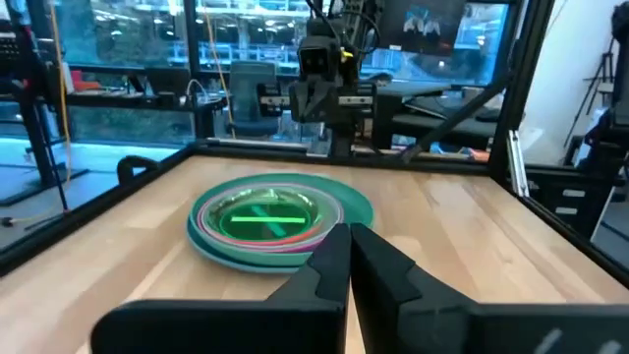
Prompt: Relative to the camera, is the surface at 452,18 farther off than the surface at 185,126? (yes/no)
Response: no

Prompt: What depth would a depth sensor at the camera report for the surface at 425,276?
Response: 0.07 m

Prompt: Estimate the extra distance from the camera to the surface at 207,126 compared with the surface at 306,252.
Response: 1.83 m

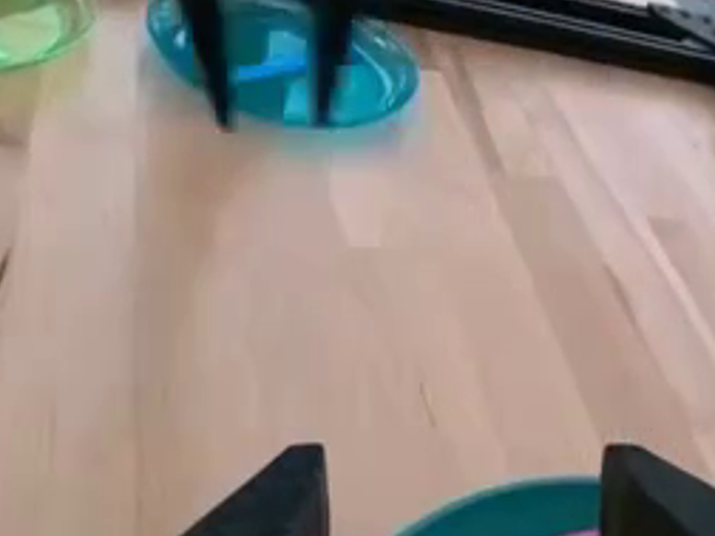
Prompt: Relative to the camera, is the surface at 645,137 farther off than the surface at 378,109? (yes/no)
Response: yes

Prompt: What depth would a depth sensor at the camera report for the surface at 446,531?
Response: 0.27 m

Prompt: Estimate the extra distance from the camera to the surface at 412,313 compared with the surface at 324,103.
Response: 0.11 m

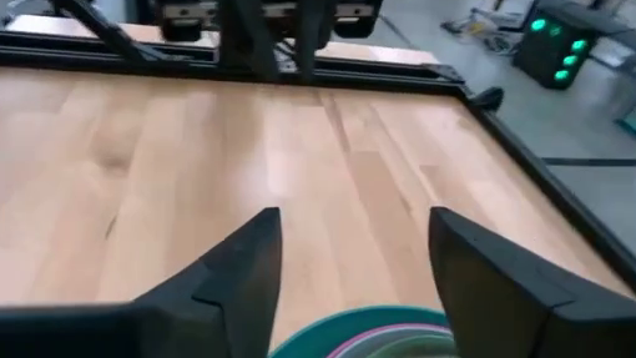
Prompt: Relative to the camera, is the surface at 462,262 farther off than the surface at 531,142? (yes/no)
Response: no

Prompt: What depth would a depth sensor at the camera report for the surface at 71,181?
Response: 0.38 m

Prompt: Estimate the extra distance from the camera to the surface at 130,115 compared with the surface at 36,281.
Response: 0.18 m

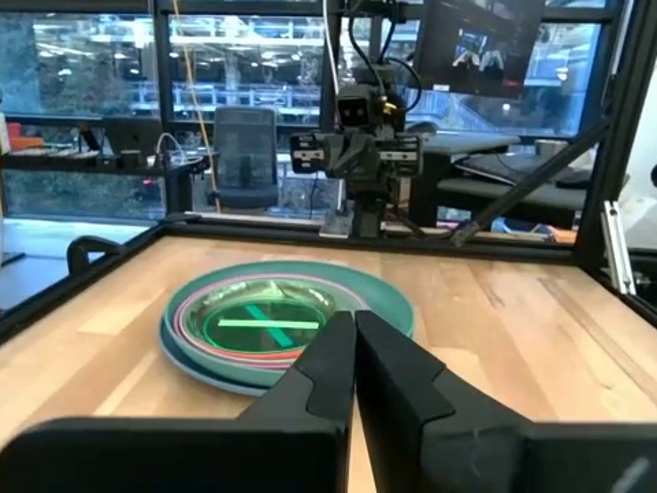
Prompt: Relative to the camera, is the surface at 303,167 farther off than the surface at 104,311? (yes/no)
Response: yes

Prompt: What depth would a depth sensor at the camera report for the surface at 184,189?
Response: 2.21 m

